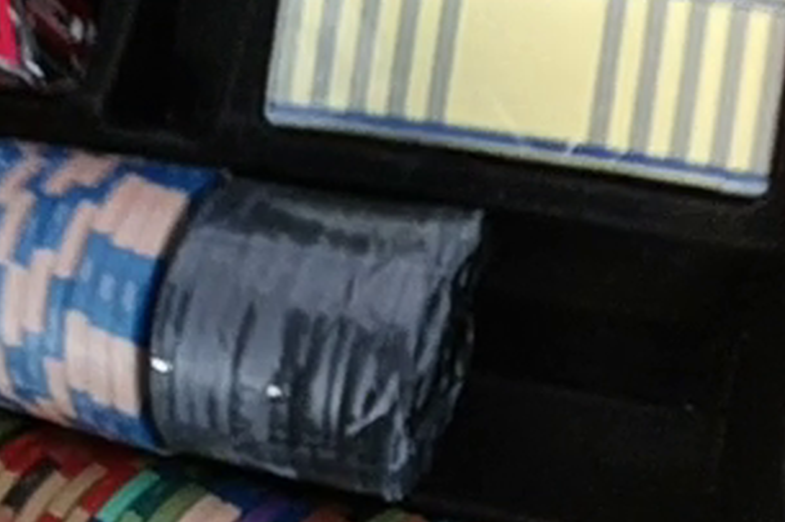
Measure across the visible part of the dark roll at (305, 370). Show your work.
True size ≈ 3.5 cm
Endpoints: (291, 476), (330, 198)
Size in the image = √((330 − 291)² + (476 − 198)²) = 281 px
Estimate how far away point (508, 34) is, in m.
0.10
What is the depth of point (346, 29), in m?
0.11
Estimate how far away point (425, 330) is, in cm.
9.8
